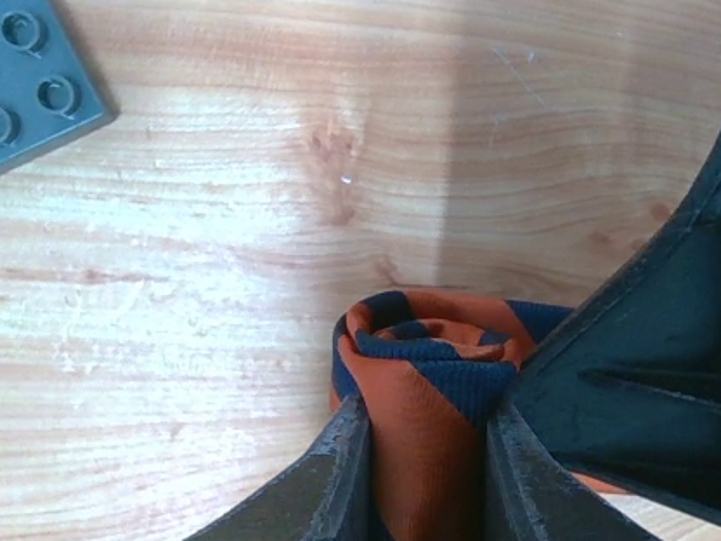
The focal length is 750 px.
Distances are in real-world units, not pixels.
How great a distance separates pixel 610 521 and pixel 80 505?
16.4cm

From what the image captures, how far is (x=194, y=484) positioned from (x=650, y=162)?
154 millimetres

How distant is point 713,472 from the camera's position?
140 millimetres

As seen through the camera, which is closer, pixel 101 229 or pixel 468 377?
pixel 468 377

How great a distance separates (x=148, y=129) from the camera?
0.658 ft

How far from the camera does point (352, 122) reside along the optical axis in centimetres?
20.2

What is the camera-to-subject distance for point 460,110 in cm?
20.3

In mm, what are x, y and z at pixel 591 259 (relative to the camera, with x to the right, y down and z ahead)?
(65, -3, 206)

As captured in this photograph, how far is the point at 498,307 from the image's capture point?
0.573 feet

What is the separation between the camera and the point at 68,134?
192 millimetres

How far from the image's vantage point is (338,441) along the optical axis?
0.115 meters

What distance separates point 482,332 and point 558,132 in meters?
0.068

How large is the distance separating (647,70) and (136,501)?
0.183m

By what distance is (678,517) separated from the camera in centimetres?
21.1

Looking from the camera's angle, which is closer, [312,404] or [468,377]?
[468,377]

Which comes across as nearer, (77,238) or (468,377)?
(468,377)

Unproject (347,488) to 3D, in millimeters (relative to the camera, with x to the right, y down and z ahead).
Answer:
(-2, 28, 96)

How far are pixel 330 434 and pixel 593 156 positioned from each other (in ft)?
0.407

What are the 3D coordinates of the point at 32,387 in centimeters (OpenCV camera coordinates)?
(-8.5, 3.1, 20.3)

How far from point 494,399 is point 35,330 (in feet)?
0.432

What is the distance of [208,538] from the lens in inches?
3.24
